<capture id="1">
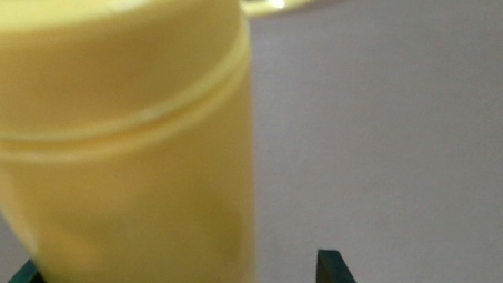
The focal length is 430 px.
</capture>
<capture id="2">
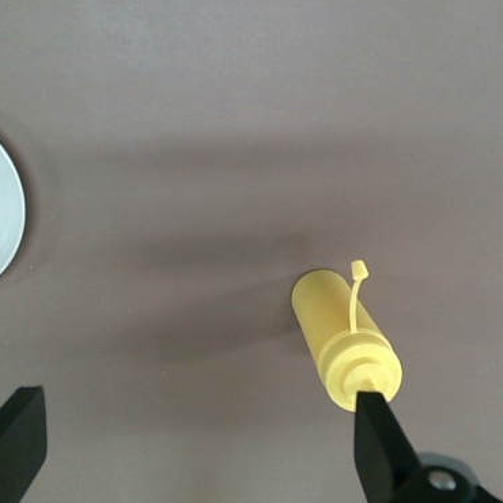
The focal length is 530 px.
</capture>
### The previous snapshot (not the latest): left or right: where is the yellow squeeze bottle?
Left.

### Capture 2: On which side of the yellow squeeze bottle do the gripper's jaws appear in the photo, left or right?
Left.

